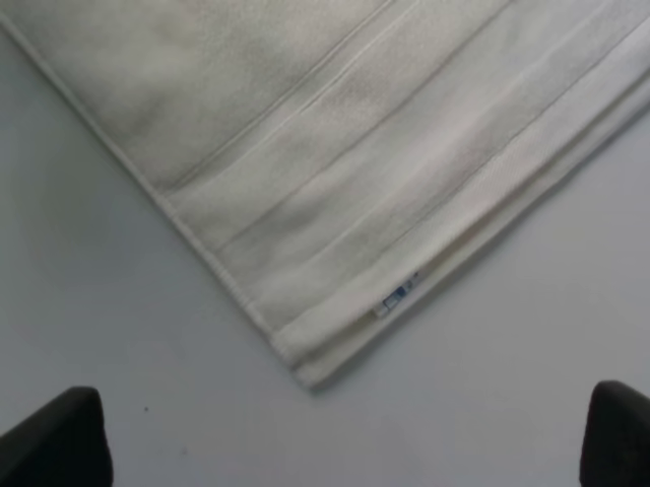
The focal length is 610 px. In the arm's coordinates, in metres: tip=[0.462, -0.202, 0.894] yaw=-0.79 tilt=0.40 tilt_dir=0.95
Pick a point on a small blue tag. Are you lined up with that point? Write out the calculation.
Small blue tag: at (395, 298)
Going straight down, the gripper lands at: (356, 315)
Gap right in the image ≈ 0.018 m
Gap up in the image ≈ 0.009 m
Image right, in the arm's axes = (cos(yaw), sin(yaw)) = (cos(-0.79), sin(-0.79)) = (0.704, -0.710)
Image up, in the arm's axes = (-sin(yaw), cos(yaw)) = (0.710, 0.704)
Move = gap right × image right + gap up × image up = 0.018 × (0.704, -0.710) + 0.009 × (0.710, 0.704) = (0.019, -0.006) m
Target = tip + move = (0.462, -0.202) + (0.019, -0.006) = (0.481, -0.208) m
Length of the move = √(0.019² + (-0.006)²) = 0.01992 m
Lined up (within 0.02 m)? 0.01992 < 0.02, so yes
